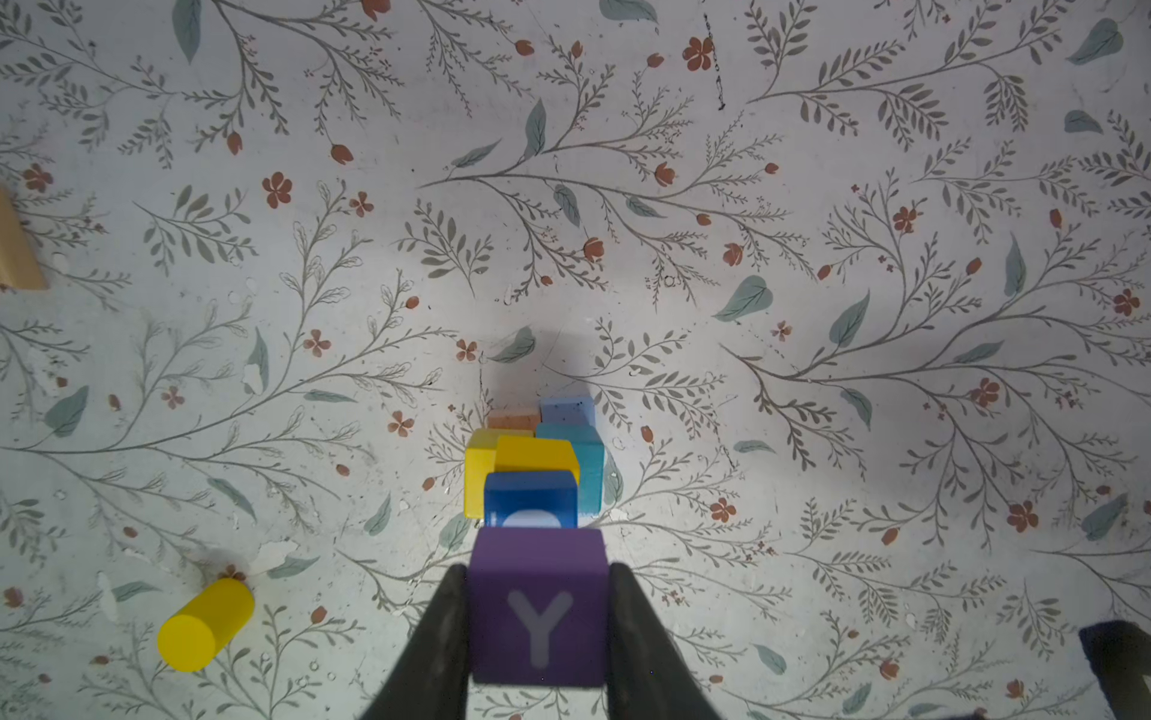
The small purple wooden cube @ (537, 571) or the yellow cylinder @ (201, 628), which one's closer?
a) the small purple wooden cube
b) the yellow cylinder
a) the small purple wooden cube
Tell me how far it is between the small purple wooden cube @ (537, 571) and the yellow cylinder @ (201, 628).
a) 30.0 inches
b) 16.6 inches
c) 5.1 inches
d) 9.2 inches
d) 9.2 inches
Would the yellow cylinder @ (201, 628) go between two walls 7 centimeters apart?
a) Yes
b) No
a) Yes
